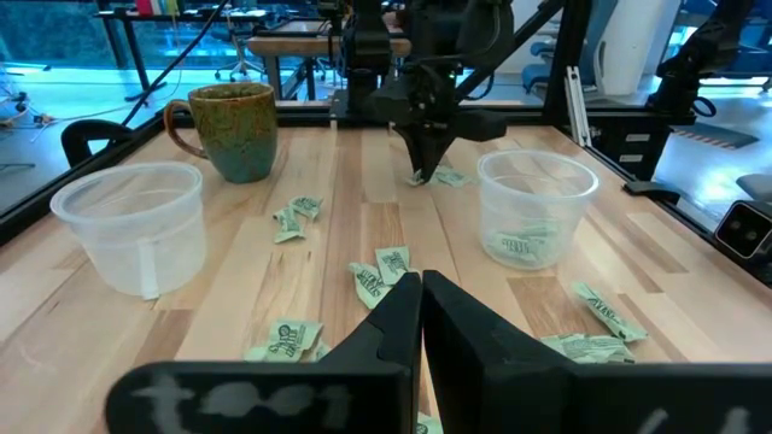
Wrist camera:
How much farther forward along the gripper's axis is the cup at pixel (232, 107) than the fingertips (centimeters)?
39.2 centimeters
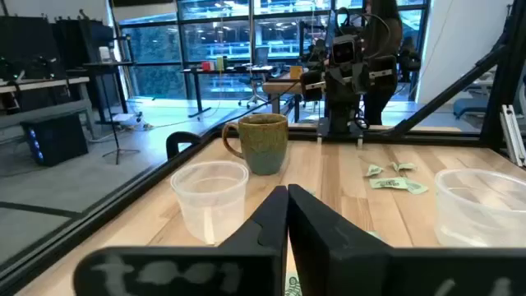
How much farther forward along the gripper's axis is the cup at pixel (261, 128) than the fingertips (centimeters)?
41.8 centimeters
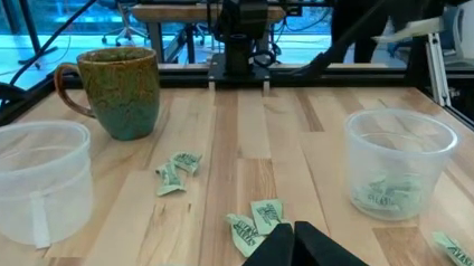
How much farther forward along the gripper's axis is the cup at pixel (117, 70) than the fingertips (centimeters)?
39.3 centimeters
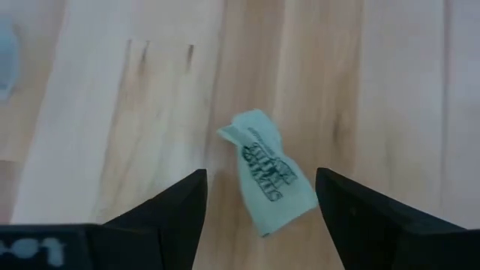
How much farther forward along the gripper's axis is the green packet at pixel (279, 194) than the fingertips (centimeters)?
1.1 centimeters
